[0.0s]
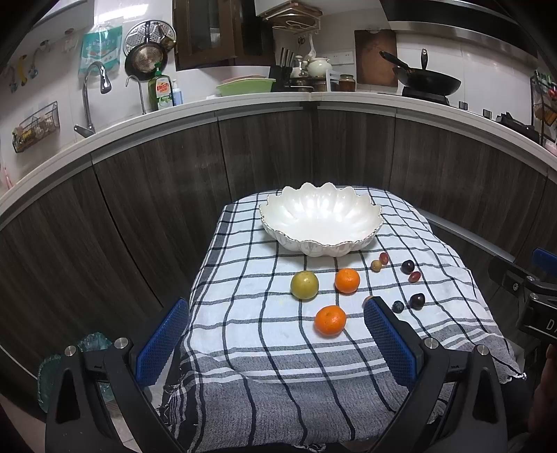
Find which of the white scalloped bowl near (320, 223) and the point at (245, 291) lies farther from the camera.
The white scalloped bowl near (320, 223).
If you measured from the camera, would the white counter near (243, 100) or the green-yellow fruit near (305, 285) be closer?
The green-yellow fruit.
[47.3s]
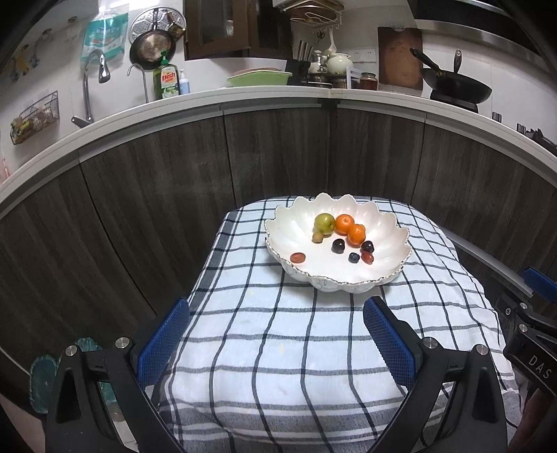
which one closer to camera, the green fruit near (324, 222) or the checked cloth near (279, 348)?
The checked cloth.
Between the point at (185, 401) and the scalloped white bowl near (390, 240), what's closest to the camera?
The point at (185, 401).
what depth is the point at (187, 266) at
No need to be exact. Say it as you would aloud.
Six hundred forty-six millimetres.
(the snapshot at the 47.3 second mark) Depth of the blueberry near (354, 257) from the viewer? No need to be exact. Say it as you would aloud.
Three hundred eighty-eight millimetres.
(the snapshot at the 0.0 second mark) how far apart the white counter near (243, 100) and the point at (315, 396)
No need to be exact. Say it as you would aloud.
Seven hundred fifty-eight millimetres.
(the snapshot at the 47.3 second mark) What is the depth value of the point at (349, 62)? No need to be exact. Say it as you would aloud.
Eight hundred fifty-two millimetres.
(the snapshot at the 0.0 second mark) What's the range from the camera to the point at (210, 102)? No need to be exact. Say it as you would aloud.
Five hundred eighteen millimetres.
